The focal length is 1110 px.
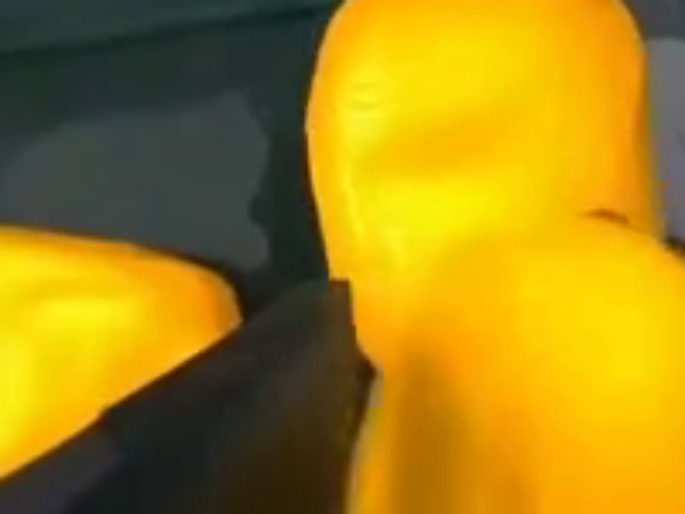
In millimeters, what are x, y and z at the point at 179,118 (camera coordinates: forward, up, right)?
(209, 26, -29)

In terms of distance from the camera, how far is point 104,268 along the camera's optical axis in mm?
164

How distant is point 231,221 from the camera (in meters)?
0.203

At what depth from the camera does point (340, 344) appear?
9.5cm

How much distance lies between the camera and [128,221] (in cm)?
20.8

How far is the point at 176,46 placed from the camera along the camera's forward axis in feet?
0.695

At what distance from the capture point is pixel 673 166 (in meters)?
0.184

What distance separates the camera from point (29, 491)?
70mm

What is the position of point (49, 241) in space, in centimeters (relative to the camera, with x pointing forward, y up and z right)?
(16.9, 0.3, -4.1)

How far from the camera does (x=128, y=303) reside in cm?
16.1

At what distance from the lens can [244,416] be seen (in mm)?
78
